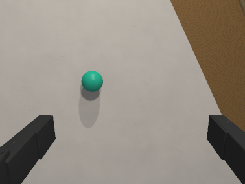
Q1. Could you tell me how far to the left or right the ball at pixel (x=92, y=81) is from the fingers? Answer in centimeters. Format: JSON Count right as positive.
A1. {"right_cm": -6.8}

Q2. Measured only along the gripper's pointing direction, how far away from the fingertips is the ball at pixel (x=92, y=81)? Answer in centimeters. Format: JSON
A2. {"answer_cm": 23.8}

